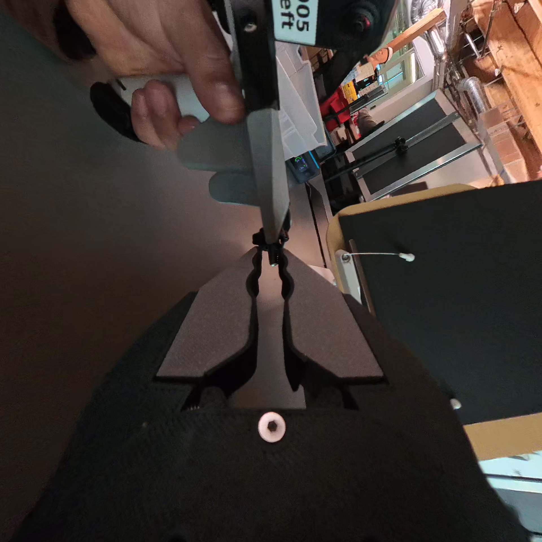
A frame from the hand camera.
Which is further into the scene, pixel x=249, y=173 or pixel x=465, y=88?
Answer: Pixel x=465, y=88
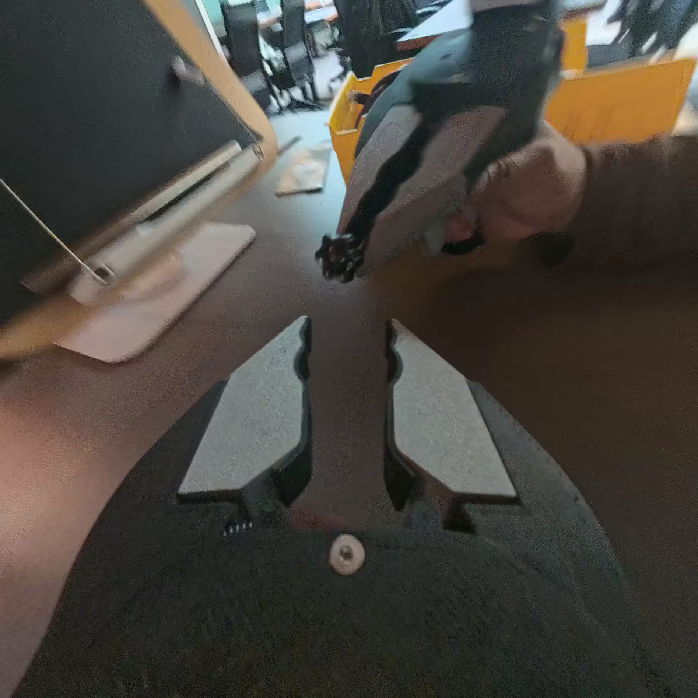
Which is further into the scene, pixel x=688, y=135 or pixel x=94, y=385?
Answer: Pixel x=94, y=385
